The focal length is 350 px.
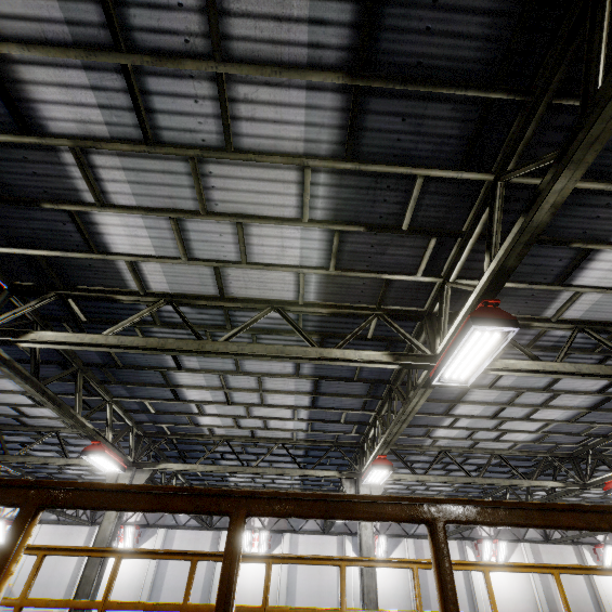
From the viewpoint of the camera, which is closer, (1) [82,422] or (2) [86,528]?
(1) [82,422]

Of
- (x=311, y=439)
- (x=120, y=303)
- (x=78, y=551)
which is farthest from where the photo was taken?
(x=311, y=439)

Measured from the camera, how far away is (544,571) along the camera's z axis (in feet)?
16.0

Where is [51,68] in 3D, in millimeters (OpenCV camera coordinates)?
(-2642, -2475, 3611)

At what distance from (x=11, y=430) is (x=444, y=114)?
51.5 feet

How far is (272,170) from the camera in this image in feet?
14.3

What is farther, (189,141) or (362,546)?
(362,546)

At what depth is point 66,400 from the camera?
10.5m

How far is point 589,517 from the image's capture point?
5.92 ft

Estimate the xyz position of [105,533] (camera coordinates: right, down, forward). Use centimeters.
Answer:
(-569, 646, 1047)

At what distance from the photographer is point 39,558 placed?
486 centimetres

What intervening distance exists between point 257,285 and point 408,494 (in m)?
17.0

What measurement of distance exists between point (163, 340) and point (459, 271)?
192 inches

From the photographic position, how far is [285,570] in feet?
73.0

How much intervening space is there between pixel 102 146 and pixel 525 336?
7851 millimetres

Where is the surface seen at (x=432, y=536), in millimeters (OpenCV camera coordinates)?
(629, 1135, 1742)

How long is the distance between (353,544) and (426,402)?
19.0 m

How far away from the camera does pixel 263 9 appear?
121 inches

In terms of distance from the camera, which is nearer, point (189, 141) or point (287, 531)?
point (189, 141)

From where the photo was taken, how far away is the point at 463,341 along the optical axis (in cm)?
443

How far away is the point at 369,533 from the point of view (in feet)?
34.8

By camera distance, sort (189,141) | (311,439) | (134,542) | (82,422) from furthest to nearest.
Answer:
(134,542) > (311,439) > (82,422) > (189,141)

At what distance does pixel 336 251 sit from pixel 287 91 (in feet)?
7.60
